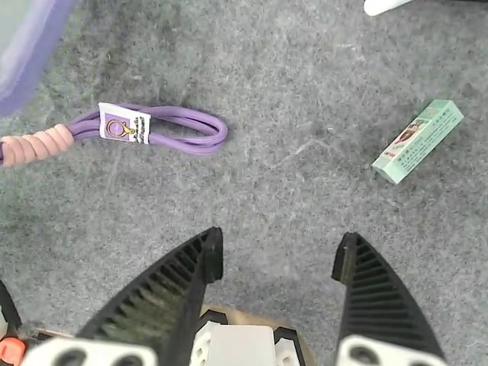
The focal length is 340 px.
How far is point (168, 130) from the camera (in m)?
0.234
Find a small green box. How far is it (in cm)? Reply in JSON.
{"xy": [418, 140], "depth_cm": 21.7}
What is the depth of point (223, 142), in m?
0.231
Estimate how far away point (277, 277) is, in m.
0.248
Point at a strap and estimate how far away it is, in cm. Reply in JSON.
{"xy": [171, 126], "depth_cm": 23.4}
